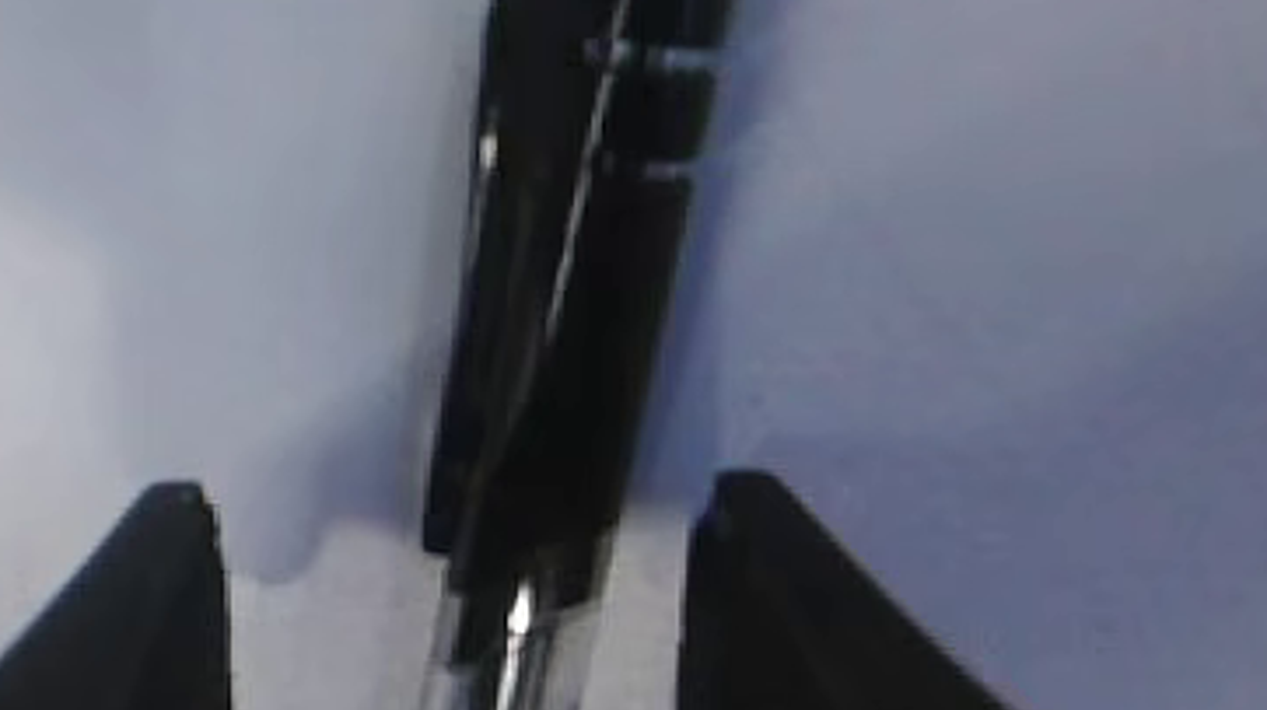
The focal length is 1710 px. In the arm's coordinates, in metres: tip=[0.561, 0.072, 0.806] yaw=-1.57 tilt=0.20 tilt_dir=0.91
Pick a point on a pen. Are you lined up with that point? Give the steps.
Pen: pixel (554, 445)
Going straight down, the gripper lands at: (442, 524)
Offset right in the picture ≈ 0.007 m
Offset up in the picture ≈ 0.006 m
Picture right, in the arm's axes = (cos(yaw), sin(yaw)) = (cos(-1.57), sin(-1.57)) = (0.001, -1.000)
Picture up, in the arm's axes = (-sin(yaw), cos(yaw)) = (1.000, 0.001)
Move = offset right × picture right + offset up × picture up = 0.007 × (0.001, -1.000) + 0.006 × (1.000, 0.001) = (0.006, -0.007) m
New position = tip + move = (0.561, 0.072) + (0.006, -0.007) = (0.567, 0.065) m
Length of the move = √(0.006² + (-0.007)²) = 0.009 m
Lined up (within 0.02 m)? 0.009 < 0.02, so yes
